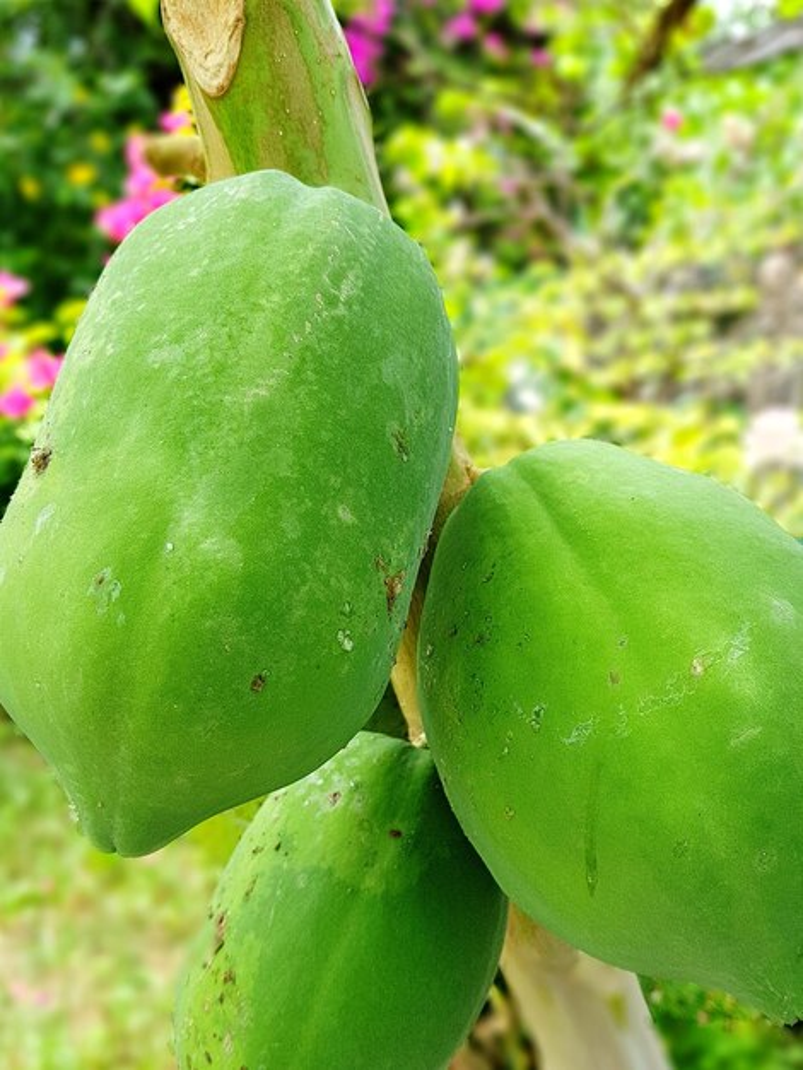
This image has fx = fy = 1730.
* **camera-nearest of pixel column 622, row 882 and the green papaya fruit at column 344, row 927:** Pixel column 622, row 882
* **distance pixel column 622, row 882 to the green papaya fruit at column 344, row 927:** 146 millimeters
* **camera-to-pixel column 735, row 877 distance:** 605 millimeters
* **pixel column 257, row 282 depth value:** 612 millimeters
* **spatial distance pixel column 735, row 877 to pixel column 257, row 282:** 269 millimeters
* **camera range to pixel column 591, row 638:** 634 millimeters
